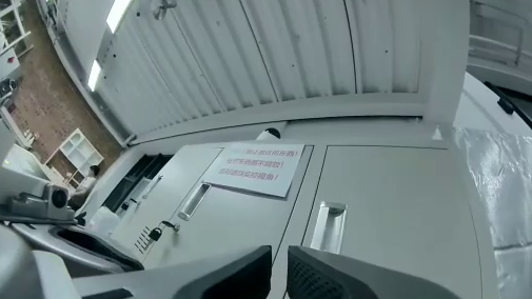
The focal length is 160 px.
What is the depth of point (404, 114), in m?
0.952
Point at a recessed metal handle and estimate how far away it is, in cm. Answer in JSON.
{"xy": [328, 235], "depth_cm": 21.6}
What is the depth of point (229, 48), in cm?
120.0
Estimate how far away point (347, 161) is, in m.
0.301
